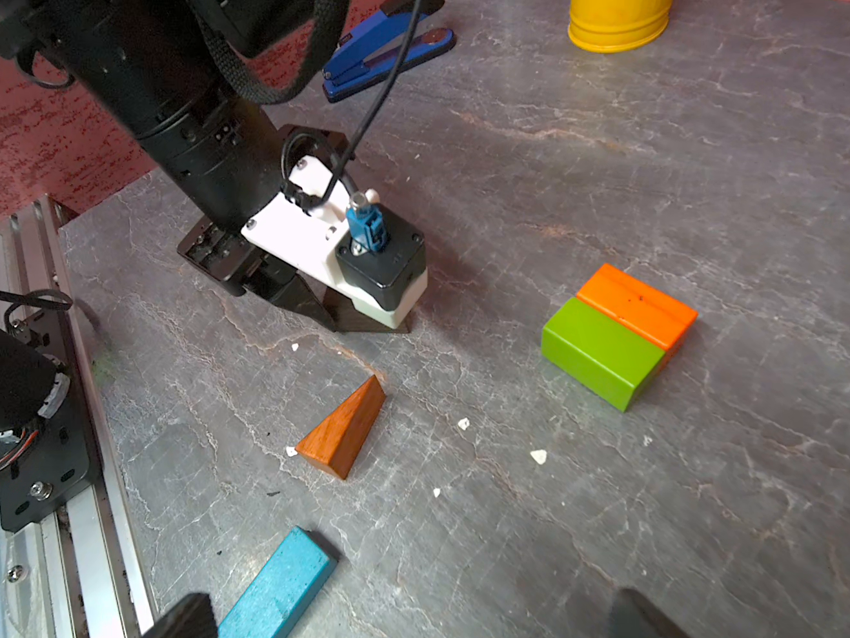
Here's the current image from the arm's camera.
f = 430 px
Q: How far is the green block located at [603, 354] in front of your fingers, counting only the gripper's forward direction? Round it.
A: about 0.16 meters
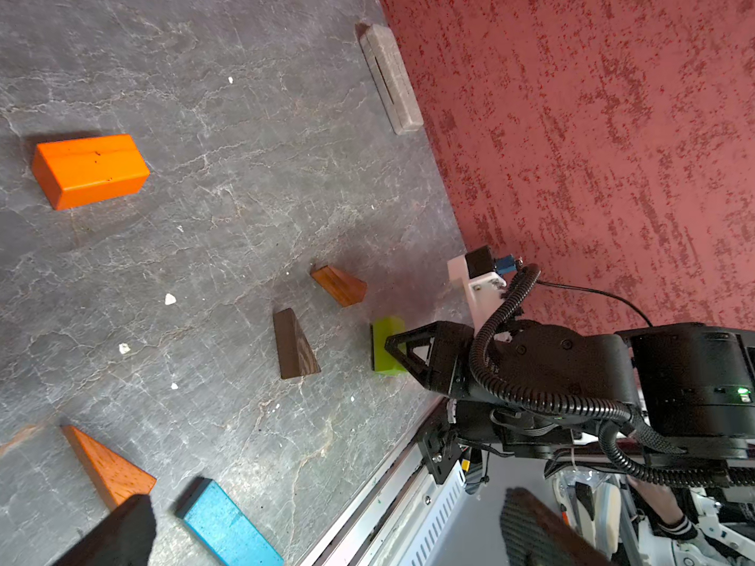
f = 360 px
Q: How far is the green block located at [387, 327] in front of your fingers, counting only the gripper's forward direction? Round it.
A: about 0.32 meters
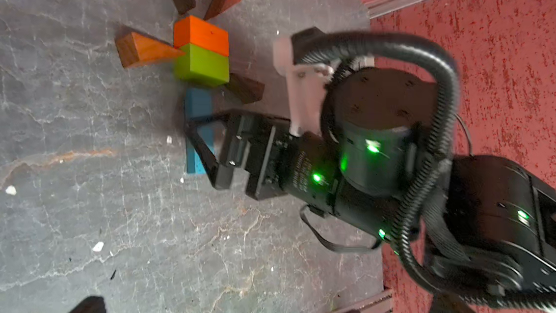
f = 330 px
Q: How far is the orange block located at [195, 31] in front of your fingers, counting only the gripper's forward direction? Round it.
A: about 0.31 meters
